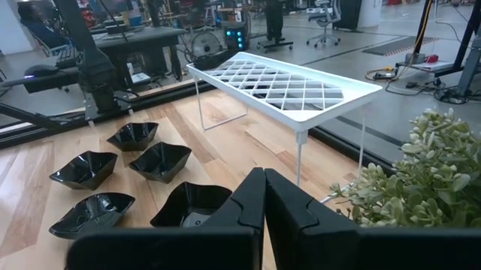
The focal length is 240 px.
Question: In gripper-forward terms, how far away is the white lattice rack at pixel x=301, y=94 from the tips? No need to be exact.
Answer: Around 23 cm.

Question: Which way is the plant from the fingertips, left or right, and how far? No need to be exact.
Answer: 9 cm right.

Question: Given the wrist camera frame, should the end effector be moved up or down to point directly at the plant?
Answer: Down.

Question: Sideways adjustment for the white lattice rack? No need to be exact.
Answer: 7 cm right.

